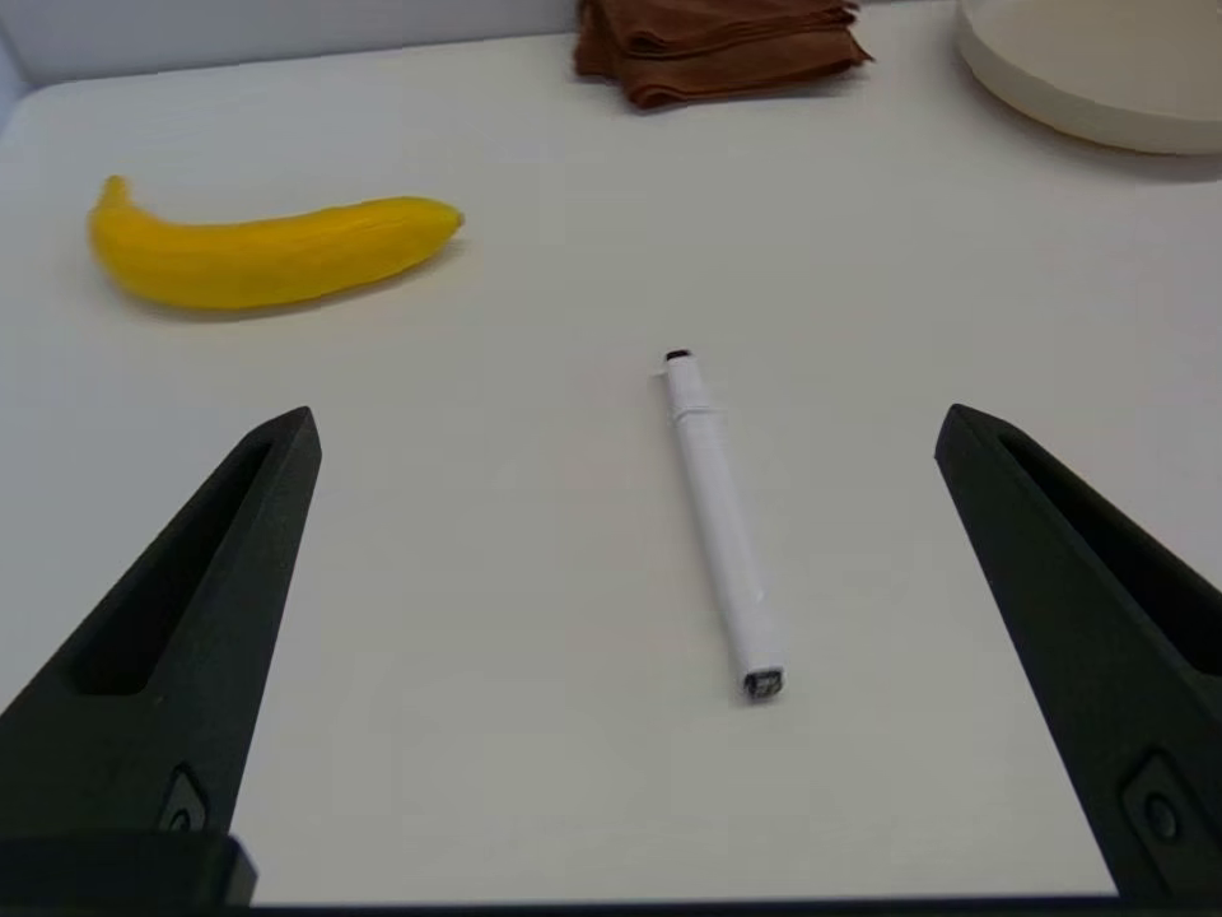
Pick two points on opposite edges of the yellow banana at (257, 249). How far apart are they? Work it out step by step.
Physical span ≈ 16.3 cm
Edge pixels: (90, 238), (426, 262)
Span in pixels = √((426 - 90)² + (262 - 238)²) = 337 px
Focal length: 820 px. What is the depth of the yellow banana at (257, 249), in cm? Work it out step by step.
Depth = focal length · physical span / span in pixels = 820 · 16.3 / 337 = 39.7 cm
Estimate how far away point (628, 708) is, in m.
0.278
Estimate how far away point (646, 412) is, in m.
0.355
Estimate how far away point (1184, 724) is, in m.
0.073
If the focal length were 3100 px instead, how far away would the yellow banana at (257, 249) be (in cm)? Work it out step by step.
Depth = focal length · physical span / span in pixels = 3100 · 16.3 / 337 = 149.9 cm
